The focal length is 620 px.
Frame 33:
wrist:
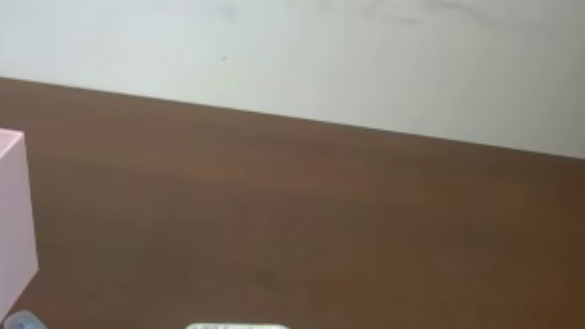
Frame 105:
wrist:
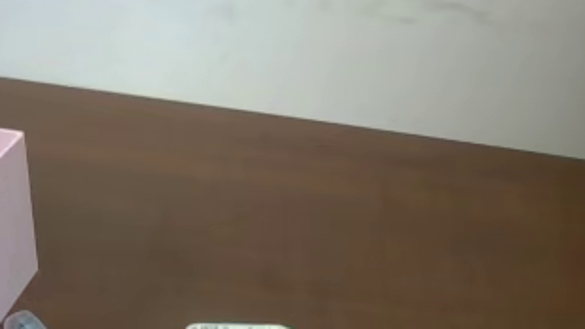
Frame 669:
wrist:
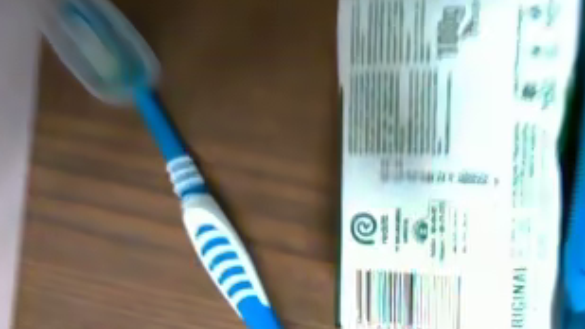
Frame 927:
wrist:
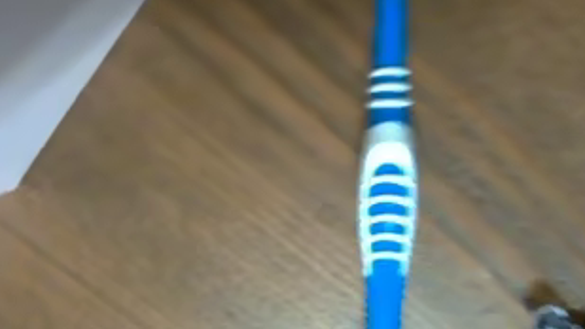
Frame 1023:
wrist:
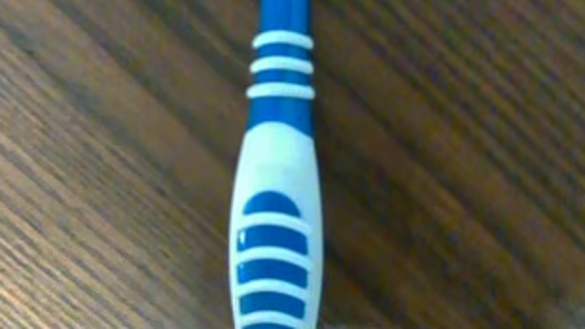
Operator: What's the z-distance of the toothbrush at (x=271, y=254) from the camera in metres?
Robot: 0.083 meters or so.
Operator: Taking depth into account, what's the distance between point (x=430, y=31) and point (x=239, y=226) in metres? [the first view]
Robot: They're about 0.278 meters apart.
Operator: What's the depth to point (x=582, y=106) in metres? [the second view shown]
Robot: I'd say 0.607 meters.
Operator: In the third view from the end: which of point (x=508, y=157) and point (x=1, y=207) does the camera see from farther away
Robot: Probably point (x=1, y=207).
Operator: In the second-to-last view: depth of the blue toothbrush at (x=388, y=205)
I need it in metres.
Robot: Roughly 0.144 meters from the viewpoint.
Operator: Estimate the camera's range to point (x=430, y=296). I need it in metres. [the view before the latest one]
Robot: Around 0.162 meters.
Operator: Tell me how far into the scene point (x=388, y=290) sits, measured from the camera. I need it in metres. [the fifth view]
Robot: Estimated at 0.096 meters.
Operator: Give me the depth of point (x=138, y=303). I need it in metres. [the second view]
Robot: Its depth is about 0.357 meters.
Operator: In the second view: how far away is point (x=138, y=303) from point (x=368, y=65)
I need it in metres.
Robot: Roughly 0.345 meters in a straight line.
